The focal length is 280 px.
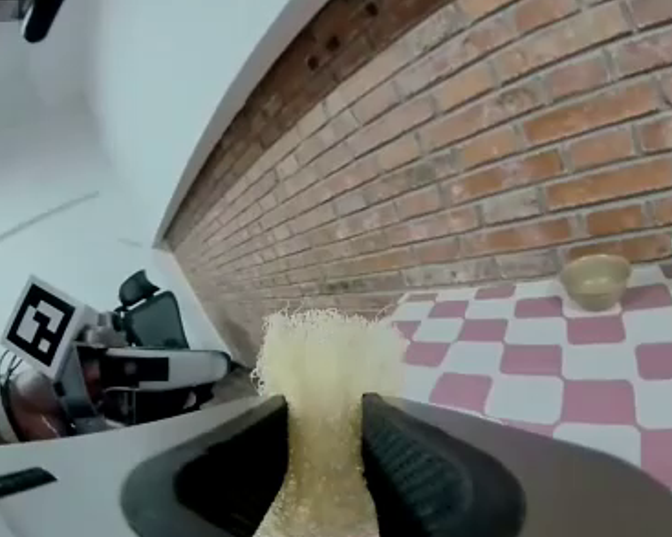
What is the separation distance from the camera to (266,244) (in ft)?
3.764

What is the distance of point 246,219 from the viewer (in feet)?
3.807

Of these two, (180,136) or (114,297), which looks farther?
(114,297)

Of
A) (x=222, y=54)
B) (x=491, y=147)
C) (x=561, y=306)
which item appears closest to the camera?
(x=561, y=306)

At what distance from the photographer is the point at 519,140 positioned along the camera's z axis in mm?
420

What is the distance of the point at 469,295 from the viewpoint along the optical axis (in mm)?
588

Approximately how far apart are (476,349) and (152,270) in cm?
278.4

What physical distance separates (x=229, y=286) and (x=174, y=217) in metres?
0.777

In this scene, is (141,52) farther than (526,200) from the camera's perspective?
Yes

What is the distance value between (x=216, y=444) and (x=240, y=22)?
770mm

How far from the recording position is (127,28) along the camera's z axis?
0.833 meters

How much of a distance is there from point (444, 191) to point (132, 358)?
594 mm

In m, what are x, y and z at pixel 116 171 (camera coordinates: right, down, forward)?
(-2.122, -0.932, 2.138)

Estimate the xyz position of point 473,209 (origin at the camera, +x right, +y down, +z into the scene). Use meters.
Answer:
(0.285, -0.119, 0.537)

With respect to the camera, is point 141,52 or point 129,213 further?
point 129,213

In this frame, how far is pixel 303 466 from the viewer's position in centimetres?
10.8

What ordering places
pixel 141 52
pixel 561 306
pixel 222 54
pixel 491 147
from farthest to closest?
pixel 141 52, pixel 222 54, pixel 491 147, pixel 561 306

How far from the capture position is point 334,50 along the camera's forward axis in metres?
0.545

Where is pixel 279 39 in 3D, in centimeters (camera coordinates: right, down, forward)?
(-12.3, -52.0, 50.8)

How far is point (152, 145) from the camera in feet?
3.824

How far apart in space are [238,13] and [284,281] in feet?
3.149

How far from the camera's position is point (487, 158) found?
0.471 metres

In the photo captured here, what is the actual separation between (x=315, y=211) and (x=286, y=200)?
0.139 meters
